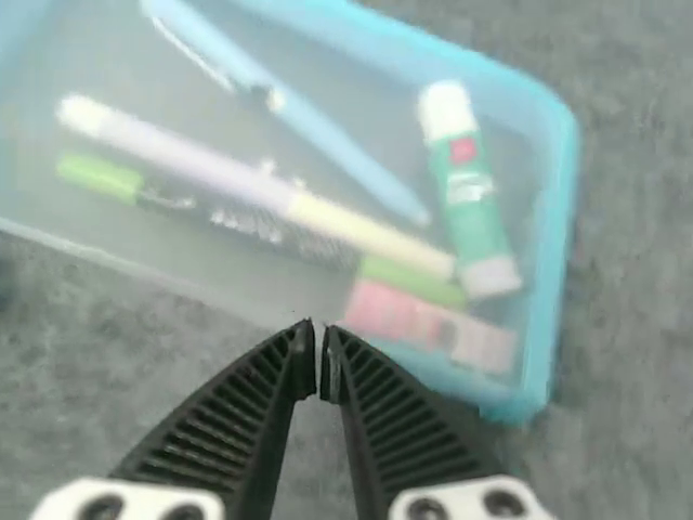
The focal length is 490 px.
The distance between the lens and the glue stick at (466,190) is 198 mm.
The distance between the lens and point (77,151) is 167 mm.
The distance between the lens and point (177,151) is 176 mm.
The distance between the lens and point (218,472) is 82 mm.
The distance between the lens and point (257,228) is 176 mm.
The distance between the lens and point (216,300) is 165 mm.
